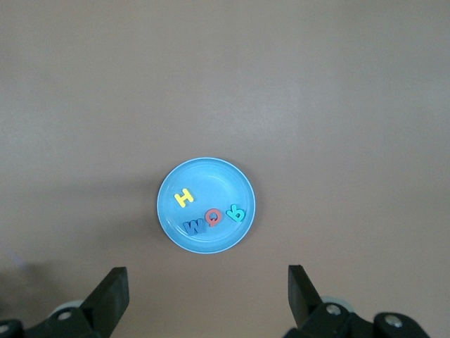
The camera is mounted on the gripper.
Prompt: fingertips to the blue plate at (x=211, y=184), forward component along the gripper's pointing direction only?
Response: 39.8 centimetres.

